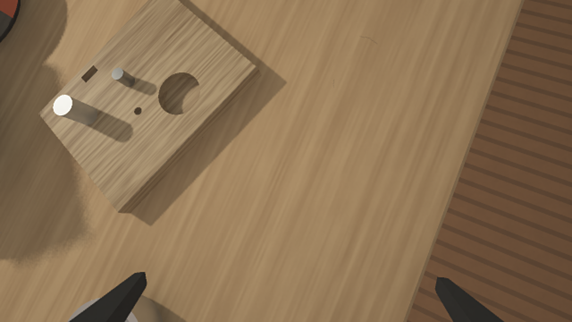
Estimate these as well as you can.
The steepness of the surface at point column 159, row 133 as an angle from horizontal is 0 degrees.
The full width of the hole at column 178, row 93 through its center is 1 inch.
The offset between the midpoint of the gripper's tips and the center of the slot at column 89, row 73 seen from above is 7 inches.
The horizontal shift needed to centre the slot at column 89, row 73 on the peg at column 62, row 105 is 1 inch.
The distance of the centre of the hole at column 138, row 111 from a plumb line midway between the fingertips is 5 inches.
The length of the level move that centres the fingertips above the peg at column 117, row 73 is 6 inches.
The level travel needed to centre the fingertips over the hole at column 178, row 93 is 5 inches.
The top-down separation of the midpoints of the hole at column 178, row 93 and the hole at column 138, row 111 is 1 inch.
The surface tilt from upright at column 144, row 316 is 2 degrees.
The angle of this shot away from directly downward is 14 degrees.
